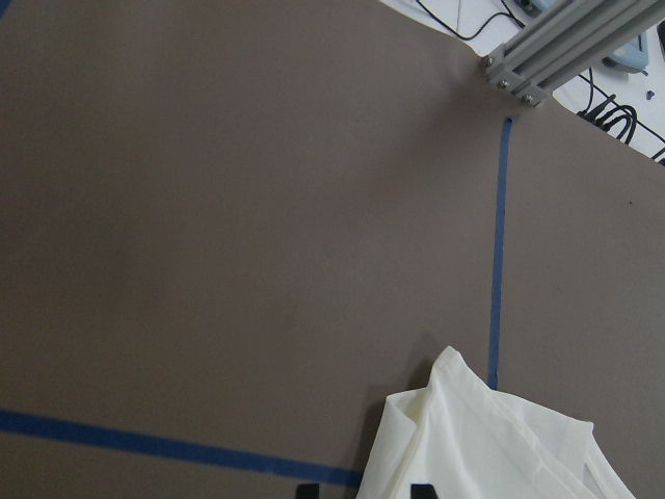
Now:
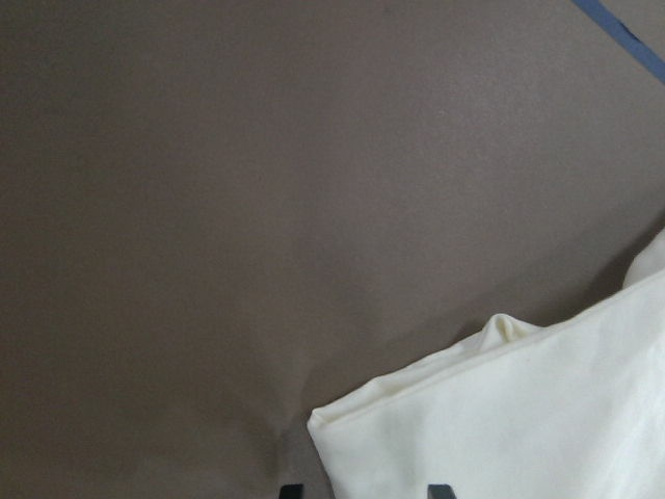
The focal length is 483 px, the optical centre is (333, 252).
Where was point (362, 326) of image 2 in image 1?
out of view
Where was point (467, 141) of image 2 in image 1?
out of view
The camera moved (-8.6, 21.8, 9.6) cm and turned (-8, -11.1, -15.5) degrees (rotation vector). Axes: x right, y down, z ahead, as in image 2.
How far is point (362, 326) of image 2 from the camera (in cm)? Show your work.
In image 1: out of view, so can't triangulate
Estimated depth: about 18.1 cm
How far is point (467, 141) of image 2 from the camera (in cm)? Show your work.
In image 1: out of view, so can't triangulate
Estimated depth: about 19.8 cm
